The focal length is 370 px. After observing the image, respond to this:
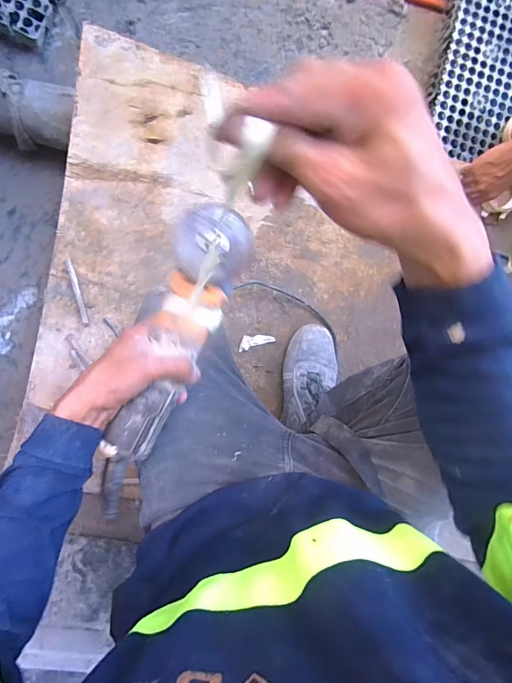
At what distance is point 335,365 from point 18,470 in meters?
0.58

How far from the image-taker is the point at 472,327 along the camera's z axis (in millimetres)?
227

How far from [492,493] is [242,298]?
22.58 inches

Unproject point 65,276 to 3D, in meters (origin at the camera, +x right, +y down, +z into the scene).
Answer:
(-0.368, -0.125, 0.717)

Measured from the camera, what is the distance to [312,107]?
0.19 m

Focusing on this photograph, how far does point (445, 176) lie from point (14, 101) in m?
0.78

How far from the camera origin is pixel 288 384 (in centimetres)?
74.4

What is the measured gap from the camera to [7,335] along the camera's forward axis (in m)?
0.74

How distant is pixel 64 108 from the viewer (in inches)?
26.36

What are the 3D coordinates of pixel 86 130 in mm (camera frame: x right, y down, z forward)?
(-303, -377, 665)

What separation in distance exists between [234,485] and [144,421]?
0.457 ft

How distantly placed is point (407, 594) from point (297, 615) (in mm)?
70

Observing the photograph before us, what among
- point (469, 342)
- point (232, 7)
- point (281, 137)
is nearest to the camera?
point (281, 137)

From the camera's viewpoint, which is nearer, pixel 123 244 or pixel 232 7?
pixel 123 244

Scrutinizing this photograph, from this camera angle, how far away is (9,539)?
31.2 centimetres

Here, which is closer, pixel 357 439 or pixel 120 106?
pixel 357 439

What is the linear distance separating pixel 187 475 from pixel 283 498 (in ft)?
0.47

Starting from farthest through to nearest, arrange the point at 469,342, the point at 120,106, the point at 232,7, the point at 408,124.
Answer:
the point at 232,7 > the point at 120,106 > the point at 469,342 > the point at 408,124

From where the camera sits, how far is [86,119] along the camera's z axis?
2.163 ft

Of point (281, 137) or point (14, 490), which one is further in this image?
point (14, 490)

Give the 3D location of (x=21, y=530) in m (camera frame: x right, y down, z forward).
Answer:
(-0.200, 0.161, 0.317)

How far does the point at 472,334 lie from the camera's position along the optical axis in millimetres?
229

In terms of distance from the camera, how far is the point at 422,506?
0.42 meters
